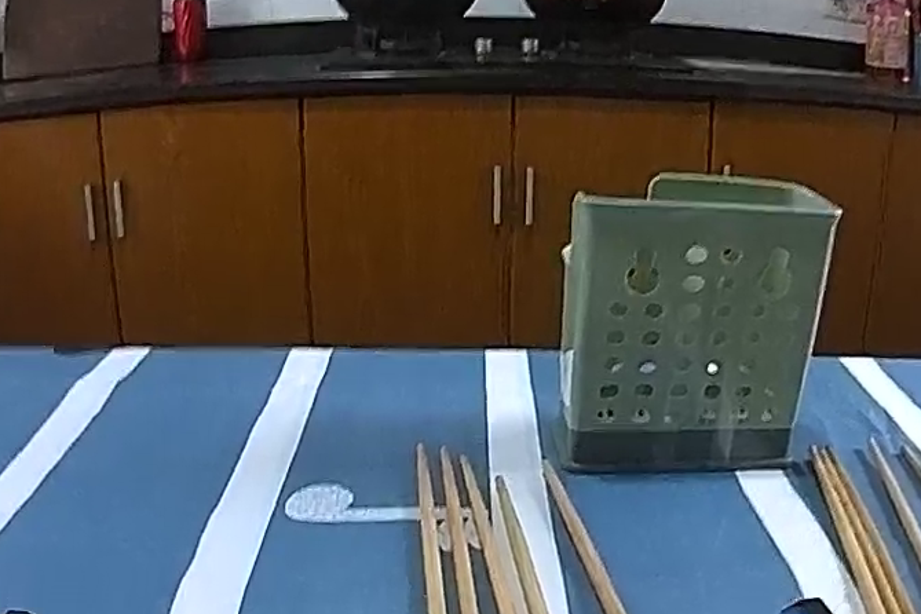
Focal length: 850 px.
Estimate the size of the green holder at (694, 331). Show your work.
Actual size ≈ 15.6 cm
Opposite edges: (693, 471), (704, 174)
Size in the image = √((704 − 693)² + (471 − 174)²) = 297 px
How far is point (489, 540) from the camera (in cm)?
36.9
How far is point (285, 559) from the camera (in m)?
0.36
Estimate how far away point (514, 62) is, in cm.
152.1
